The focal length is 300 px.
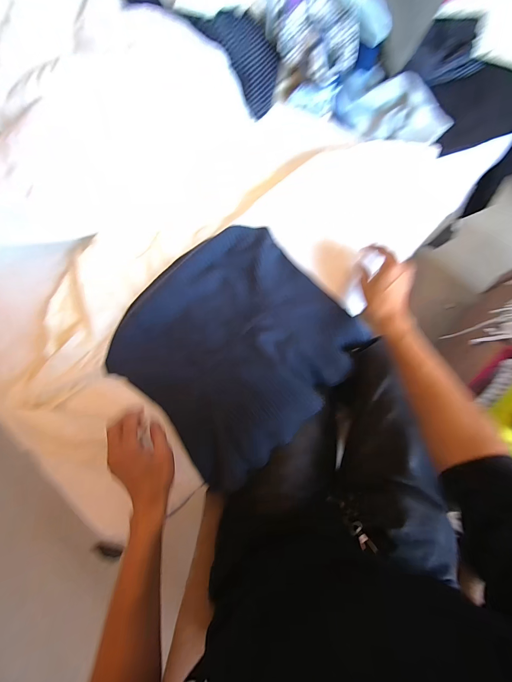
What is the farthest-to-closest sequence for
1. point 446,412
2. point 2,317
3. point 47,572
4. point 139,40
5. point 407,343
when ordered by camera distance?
point 47,572 > point 2,317 > point 139,40 > point 407,343 > point 446,412

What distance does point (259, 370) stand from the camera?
0.519 m

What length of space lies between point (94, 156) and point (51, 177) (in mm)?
82

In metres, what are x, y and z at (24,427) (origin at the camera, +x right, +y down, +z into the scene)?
(-0.400, 0.150, 0.510)

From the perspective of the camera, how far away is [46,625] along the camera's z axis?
1.113m

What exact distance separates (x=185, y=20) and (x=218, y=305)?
486 millimetres

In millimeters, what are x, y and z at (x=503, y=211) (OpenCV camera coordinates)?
(952, -497, 1137)

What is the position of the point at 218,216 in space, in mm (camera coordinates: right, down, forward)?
(-76, -252, 596)

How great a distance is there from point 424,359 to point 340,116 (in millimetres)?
545

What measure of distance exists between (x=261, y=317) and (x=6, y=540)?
1411mm

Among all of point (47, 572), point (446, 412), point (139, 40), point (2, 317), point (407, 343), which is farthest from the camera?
point (47, 572)

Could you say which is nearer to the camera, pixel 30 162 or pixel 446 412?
pixel 446 412

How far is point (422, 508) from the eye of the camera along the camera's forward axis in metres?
0.438

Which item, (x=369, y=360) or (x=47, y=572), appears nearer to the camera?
(x=369, y=360)

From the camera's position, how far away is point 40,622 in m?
1.111

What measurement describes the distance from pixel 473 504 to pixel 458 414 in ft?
0.344

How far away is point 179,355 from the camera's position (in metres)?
0.519

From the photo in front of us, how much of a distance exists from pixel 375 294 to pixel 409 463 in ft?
0.886

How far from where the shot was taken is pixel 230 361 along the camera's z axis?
1.723ft

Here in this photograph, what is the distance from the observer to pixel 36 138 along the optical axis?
0.491 m

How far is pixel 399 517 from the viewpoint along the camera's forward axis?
1.446 feet

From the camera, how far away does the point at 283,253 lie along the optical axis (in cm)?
55.9

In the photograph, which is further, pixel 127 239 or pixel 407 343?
pixel 127 239
